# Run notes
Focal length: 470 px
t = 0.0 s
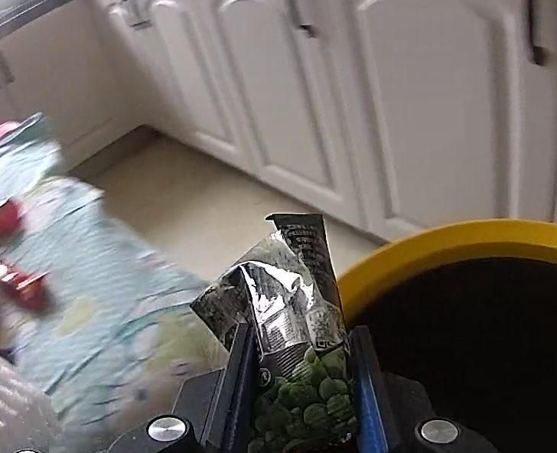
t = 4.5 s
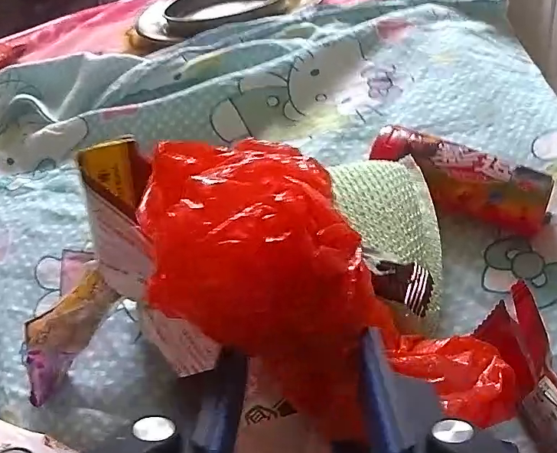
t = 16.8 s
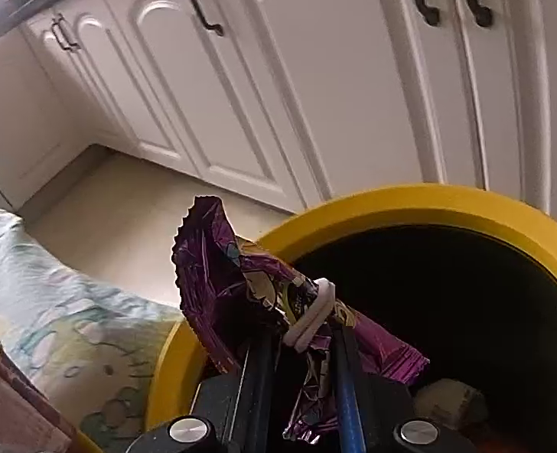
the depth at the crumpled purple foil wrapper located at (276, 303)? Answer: 11.4 centimeters.
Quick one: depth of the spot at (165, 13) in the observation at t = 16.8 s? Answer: 79.4 centimeters.
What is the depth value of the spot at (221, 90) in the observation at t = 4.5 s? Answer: 29.1 centimeters.
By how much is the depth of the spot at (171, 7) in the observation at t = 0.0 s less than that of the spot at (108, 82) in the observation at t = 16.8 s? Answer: 19.5 centimeters.
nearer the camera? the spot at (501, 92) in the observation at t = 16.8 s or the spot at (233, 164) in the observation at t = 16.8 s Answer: The spot at (501, 92) in the observation at t = 16.8 s.
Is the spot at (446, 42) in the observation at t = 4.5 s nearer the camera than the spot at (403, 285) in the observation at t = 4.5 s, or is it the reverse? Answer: The spot at (403, 285) in the observation at t = 4.5 s.
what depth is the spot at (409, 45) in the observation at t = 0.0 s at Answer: 58.1 centimeters.
